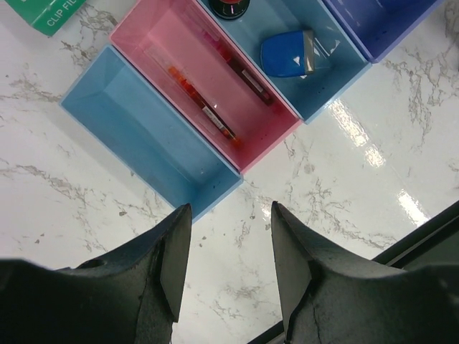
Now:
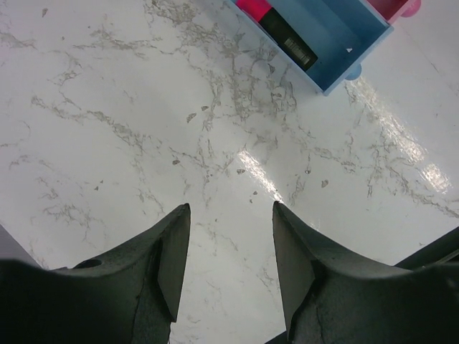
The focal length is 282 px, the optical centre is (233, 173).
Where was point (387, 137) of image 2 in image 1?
[322, 186]
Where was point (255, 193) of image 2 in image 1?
[204, 238]
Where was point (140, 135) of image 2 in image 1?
[82, 189]
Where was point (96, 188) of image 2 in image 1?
[37, 242]
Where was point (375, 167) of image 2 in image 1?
[312, 211]
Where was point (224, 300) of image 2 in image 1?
[180, 331]
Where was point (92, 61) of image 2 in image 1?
[16, 114]
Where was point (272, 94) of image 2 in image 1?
hidden
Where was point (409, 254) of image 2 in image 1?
hidden
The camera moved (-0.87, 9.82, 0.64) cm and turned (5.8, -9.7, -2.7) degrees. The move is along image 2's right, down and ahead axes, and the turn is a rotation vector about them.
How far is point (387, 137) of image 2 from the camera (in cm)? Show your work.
Same point in image 1: (322, 186)
Lens distortion: small
Without the rotation = (322, 186) rotated by (-5.8, 9.7, 2.7) degrees = (378, 223)
Parallax in y = 223 - 137 = 86 px
Pixels from centre = 223 - 173 = 50 px
Depth = (focal length * move down - pixels from centre * move ahead) / parallax = (282 * 9.82 - 50 * 0.64) / 86 = (2769.24 - 32) / 86 = 2737.24 / 86 = 31.8 cm
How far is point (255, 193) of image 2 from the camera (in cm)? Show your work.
Same point in image 1: (204, 238)
Lens distortion: small
Without the rotation = (204, 238) rotated by (-5.8, 9.7, 2.7) degrees = (248, 268)
Parallax in y = 268 - 193 = 75 px
Pixels from centre = 268 - 173 = 95 px
Depth = (focal length * move down - pixels from centre * move ahead) / parallax = (282 * 9.82 - 95 * 0.64) / 75 = (2769.24 - 60.8) / 75 = 2708.44 / 75 = 36.1 cm
